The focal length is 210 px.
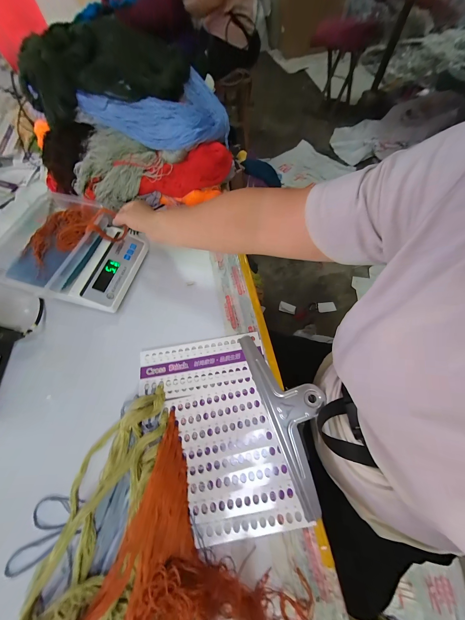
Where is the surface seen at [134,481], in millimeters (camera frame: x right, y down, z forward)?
(-153, 267, 331)

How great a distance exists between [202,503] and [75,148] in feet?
2.571

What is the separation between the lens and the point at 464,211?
15.3cm

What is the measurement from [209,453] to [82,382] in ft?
0.989

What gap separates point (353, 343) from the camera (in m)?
0.297

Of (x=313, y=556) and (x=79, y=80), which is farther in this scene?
(x=79, y=80)

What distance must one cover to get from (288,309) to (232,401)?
767 millimetres

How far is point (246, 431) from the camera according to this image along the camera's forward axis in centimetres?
36.9

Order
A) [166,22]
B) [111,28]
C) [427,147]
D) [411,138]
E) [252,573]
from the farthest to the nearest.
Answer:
1. [411,138]
2. [166,22]
3. [111,28]
4. [252,573]
5. [427,147]

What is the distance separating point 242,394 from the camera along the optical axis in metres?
0.395

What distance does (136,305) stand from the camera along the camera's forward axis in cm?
49.7

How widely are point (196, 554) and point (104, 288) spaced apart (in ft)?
1.579

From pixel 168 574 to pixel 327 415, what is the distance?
304 millimetres

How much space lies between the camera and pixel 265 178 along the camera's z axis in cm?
120.3

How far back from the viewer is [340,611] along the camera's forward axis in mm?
279

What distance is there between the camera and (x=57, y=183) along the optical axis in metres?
0.563

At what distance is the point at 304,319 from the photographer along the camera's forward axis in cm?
108.1

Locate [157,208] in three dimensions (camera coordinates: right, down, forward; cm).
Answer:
(-21.5, -28.9, 60.7)

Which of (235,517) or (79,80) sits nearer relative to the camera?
(235,517)

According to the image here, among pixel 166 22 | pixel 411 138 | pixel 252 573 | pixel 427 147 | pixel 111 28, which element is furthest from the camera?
pixel 411 138

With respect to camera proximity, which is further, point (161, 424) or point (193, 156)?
point (193, 156)

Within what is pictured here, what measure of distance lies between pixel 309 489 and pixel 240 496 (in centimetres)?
10.7

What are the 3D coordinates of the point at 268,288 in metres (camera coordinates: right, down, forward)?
(0.184, -0.111, 1.093)
